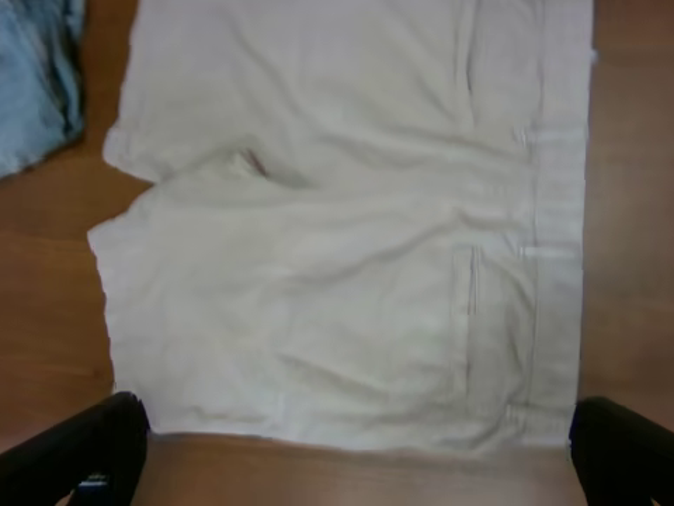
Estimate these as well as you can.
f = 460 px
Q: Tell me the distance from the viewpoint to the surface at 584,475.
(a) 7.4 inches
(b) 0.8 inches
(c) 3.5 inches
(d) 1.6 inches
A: c
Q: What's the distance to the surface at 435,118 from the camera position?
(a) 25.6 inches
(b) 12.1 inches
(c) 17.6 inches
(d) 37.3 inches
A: c
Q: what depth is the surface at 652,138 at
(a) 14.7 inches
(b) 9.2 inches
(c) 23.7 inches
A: a
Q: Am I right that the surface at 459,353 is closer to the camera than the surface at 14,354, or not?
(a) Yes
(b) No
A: a
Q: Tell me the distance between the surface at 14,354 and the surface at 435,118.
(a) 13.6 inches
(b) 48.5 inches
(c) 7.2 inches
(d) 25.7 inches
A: d
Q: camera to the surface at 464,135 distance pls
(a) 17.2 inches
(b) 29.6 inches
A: a
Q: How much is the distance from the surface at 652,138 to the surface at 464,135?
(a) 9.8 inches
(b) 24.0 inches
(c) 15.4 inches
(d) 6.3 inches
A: d
